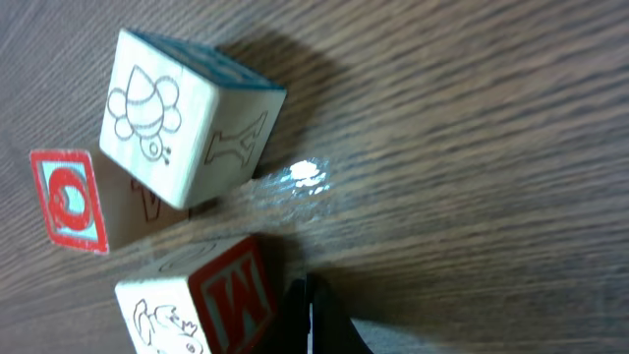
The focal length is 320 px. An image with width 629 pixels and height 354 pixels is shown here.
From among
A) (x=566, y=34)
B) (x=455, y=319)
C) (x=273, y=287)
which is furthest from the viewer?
(x=273, y=287)

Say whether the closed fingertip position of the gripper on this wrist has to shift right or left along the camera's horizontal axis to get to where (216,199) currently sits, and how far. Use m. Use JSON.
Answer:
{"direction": "left", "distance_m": 0.032}

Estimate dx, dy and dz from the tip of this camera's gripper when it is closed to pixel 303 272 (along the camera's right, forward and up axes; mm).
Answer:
(-2, 4, 5)

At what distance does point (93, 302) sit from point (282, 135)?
136 mm

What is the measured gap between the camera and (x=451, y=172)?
0.247ft

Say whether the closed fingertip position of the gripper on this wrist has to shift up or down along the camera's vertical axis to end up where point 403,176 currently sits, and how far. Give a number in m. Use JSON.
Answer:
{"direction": "up", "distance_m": 0.035}

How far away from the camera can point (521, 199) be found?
0.071m

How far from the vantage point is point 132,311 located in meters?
0.087

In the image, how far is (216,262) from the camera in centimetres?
8.6

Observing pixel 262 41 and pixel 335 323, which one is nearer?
pixel 335 323

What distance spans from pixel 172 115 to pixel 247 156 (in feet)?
0.078

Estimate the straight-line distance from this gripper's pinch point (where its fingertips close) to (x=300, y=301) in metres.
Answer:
0.019

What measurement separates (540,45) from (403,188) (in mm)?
41

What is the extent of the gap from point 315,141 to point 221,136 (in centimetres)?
2.7

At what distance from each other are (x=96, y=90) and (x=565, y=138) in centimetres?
14.8

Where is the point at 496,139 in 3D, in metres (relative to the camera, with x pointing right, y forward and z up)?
(0.041, 0.070, 0.008)

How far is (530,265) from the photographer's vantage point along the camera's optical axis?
73 millimetres

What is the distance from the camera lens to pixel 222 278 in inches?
3.41

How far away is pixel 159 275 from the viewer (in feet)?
0.273

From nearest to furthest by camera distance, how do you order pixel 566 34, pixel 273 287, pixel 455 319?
pixel 566 34, pixel 455 319, pixel 273 287

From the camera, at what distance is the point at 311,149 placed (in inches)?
3.51

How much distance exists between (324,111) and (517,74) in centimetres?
4.4

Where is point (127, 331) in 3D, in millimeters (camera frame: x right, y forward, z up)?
(-86, 147, -72)

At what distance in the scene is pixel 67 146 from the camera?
0.136m

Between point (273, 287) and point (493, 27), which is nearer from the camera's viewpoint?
point (493, 27)

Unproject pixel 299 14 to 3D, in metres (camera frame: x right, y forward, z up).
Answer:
(-0.003, 0.083, 0.042)

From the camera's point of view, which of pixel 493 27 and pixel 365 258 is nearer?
pixel 493 27
